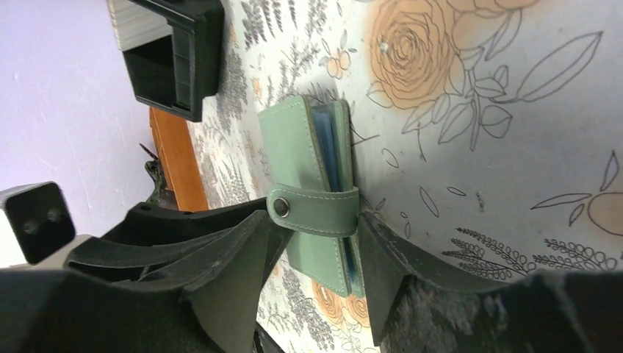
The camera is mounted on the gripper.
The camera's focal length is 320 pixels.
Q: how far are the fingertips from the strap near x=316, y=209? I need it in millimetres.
~5 mm
